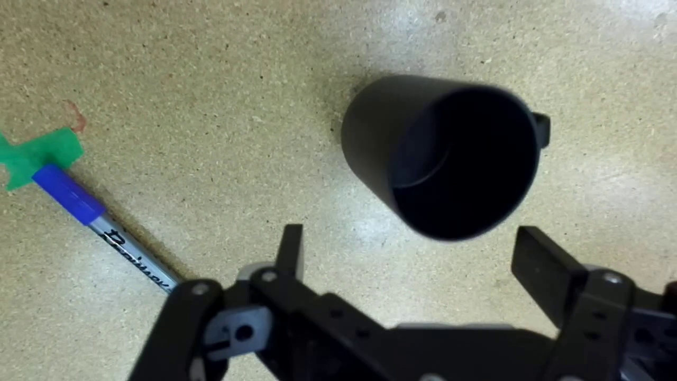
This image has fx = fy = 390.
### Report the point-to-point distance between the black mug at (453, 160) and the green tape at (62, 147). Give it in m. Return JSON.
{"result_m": 0.266}

